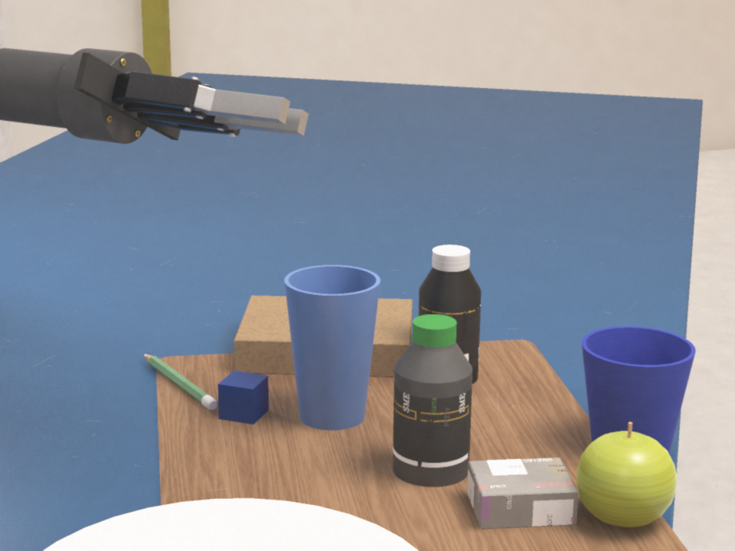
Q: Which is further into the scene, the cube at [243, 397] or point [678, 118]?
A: point [678, 118]
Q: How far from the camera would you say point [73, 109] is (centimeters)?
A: 92.8 centimetres
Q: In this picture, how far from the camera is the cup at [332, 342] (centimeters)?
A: 102.7 centimetres
